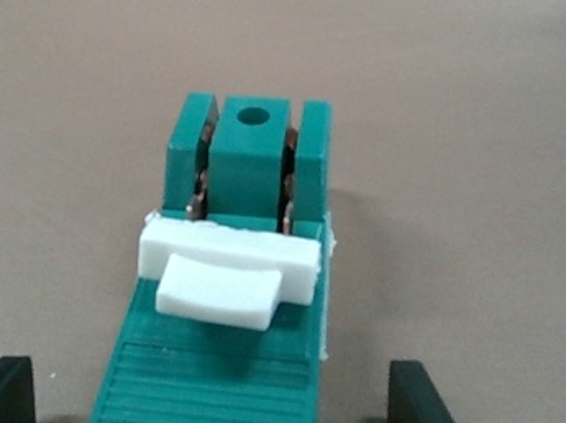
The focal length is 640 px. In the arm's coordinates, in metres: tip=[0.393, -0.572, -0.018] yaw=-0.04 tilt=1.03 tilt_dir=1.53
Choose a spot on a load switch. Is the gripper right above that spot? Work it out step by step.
Load switch: pixel (212, 400)
Where the gripper would land: (209, 401)
Offset right in the picture ≈ 0.003 m
Offset up in the picture ≈ -0.025 m
Picture right, in the arm's axes = (cos(yaw), sin(yaw)) = (cos(-0.04), sin(-0.04)) = (0.999, -0.040)
Picture up, in the arm's axes = (-sin(yaw), cos(yaw)) = (0.040, 0.999)
Move = offset right * picture right + offset up * picture up = 0.003 * (0.999, -0.040) + (-0.025) * (0.040, 0.999) = (0.002, -0.025) m
Goal = tip + move = (0.393, -0.572) + (0.002, -0.025) = (0.395, -0.597) m
Distance to move = sqrt(0.002^2 + (-0.025)^2) = 0.025 m
Lined up (within 0.02 m)? 0.025 >= 0.02, so no
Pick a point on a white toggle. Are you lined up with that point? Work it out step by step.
White toggle: pixel (219, 277)
Where the gripper would land: (209, 401)
Offset right in the picture ≈ 0.004 m
Offset up in the picture ≈ -0.007 m (measured in the arm's xy plane; from this camera angle, the point appears above the landing spot)
Picture right, in the arm's axes = (cos(yaw), sin(yaw)) = (cos(-0.04), sin(-0.04)) = (0.999, -0.040)
Picture up, in the arm's axes = (-sin(yaw), cos(yaw)) = (0.040, 0.999)
Move = offset right * picture right + offset up * picture up = 0.004 * (0.999, -0.040) + (-0.007) * (0.040, 0.999) = (0.004, -0.007) m
Goal = tip + move = (0.393, -0.572) + (0.004, -0.007) = (0.397, -0.579) m
Distance to move = sqrt(0.004^2 + (-0.007)^2) = 0.008 m
Lined up (within 0.02 m)? 0.008 < 0.02, so yes
